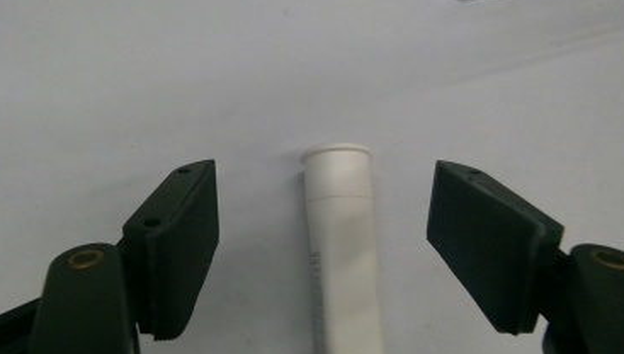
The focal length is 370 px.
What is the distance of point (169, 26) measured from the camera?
0.517 feet

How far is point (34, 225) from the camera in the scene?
0.410ft

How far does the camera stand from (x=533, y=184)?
0.558 feet

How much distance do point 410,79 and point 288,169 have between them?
74 mm

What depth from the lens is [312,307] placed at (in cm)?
13.5

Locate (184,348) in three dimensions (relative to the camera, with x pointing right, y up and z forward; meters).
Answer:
(-0.044, -0.058, 0.123)

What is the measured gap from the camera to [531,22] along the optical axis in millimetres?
199

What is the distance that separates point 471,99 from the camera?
0.581ft

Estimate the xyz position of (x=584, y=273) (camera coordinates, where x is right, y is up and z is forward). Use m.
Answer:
(0.047, -0.017, 0.065)

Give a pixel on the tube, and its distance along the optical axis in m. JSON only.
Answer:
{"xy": [344, 261], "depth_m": 0.127}

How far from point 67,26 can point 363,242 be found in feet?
0.481

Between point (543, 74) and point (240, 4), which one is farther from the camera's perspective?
point (543, 74)

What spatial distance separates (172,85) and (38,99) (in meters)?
0.050

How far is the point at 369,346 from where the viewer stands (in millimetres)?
125

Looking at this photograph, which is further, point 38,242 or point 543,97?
point 543,97

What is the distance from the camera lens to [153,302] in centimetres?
7.0

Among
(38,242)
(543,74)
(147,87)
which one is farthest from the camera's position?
(543,74)

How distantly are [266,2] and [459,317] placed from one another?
16.0cm
